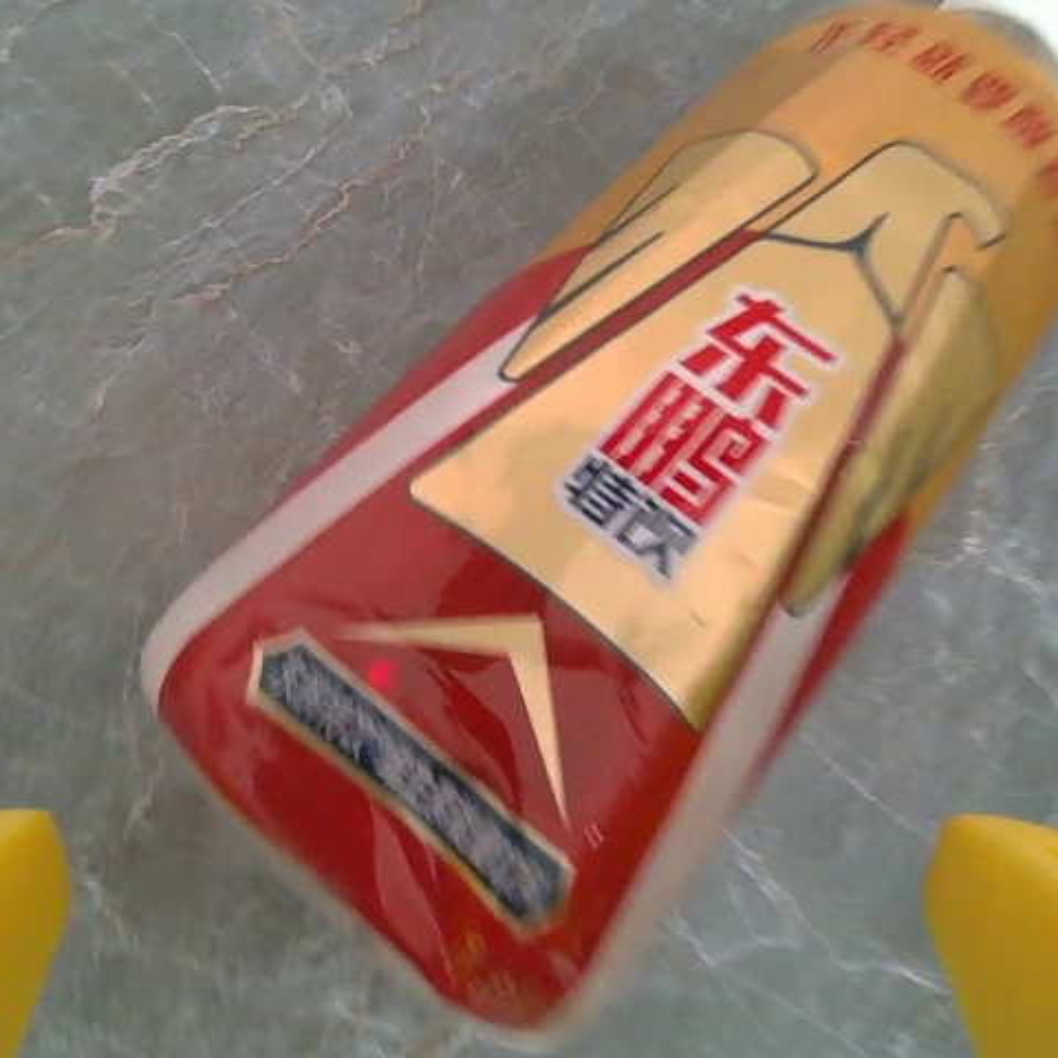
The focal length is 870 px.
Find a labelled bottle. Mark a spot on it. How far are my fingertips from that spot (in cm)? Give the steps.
Where the fingertips would meet: pixel (494, 852), depth: about 9.4 cm
Labelled bottle: pixel (521, 644), depth: about 8.8 cm
Ahead = object depth - fingertip depth = 8.8 - 9.4 = -0.6 cm
Right of the fingertips: about 0.3 cm
Down from the fingertips: about -2.3 cm
Distance = sqrt(ahead^2 + right^2 + down^2) = sqrt((-0.6)^2 + 0.3^2 + (-2.3)^2) = 2.4 cm
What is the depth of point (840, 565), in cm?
9.7
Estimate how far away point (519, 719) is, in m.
0.086
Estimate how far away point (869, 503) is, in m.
0.099
